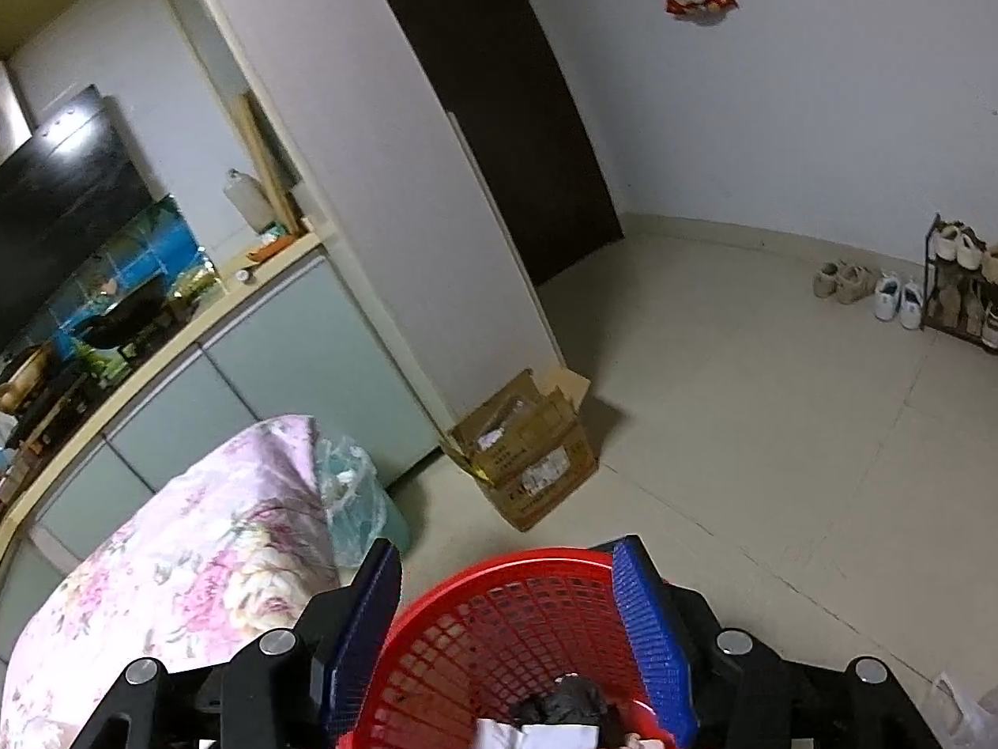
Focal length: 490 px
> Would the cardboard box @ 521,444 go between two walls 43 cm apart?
yes
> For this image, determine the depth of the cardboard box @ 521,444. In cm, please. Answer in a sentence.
I'd estimate 104.8 cm.
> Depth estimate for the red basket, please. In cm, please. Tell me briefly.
Depth: 29.3 cm.
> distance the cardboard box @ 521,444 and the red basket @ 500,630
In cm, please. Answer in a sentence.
It's about 76.3 cm.
